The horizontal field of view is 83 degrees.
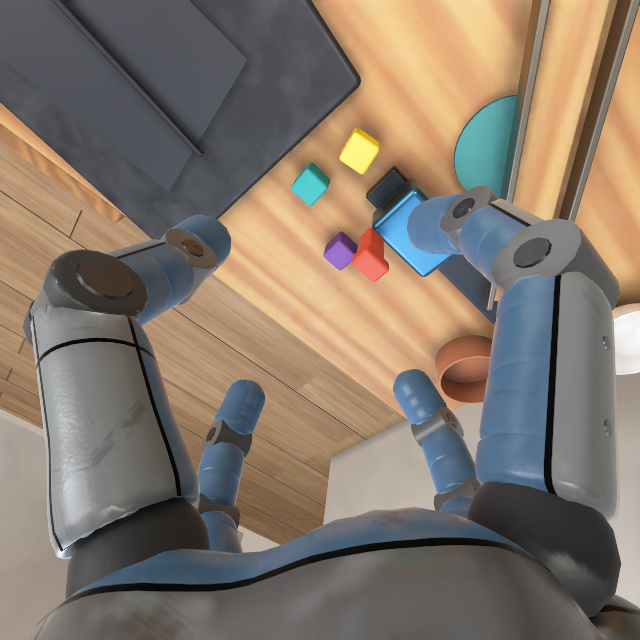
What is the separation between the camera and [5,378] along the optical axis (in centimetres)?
211.7

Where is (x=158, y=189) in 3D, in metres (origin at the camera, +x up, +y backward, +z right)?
(0.176, -0.485, -0.218)

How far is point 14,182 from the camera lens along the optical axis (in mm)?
1339

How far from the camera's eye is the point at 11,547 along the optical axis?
2094 millimetres

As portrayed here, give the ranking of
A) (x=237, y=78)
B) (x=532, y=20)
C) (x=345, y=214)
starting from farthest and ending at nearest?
(x=345, y=214), (x=237, y=78), (x=532, y=20)

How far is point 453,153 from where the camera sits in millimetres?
425

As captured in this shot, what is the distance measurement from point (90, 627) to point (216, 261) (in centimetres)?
7.2

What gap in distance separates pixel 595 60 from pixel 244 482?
2.68m

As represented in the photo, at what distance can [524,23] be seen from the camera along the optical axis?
34.9 cm

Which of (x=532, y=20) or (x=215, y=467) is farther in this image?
(x=532, y=20)

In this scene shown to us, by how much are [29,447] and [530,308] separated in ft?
10.46

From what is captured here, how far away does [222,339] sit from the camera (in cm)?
169.1

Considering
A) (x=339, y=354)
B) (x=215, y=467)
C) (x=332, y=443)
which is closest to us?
(x=215, y=467)

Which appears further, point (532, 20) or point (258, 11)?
point (258, 11)

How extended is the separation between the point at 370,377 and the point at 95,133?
1.815ft

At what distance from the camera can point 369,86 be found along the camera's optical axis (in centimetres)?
39.6

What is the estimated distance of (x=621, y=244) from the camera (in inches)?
18.25

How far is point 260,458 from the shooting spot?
2286 millimetres

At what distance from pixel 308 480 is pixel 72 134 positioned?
2328 mm

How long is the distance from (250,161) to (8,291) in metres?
1.85

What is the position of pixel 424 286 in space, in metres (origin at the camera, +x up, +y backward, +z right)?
(0.050, -0.539, 0.157)

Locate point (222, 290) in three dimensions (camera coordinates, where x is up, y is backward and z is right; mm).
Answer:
(125, -1517, -413)

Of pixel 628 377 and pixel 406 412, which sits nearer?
pixel 406 412
